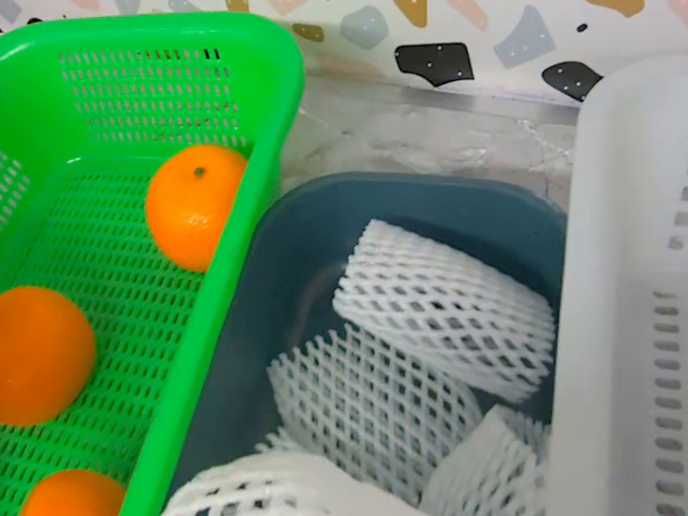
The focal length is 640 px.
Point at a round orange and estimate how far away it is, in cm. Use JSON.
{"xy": [190, 200], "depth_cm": 36.9}
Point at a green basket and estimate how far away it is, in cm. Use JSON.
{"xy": [1, 200], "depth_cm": 46.4}
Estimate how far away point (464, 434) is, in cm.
28.6
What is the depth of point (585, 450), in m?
0.202
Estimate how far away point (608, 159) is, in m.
0.260
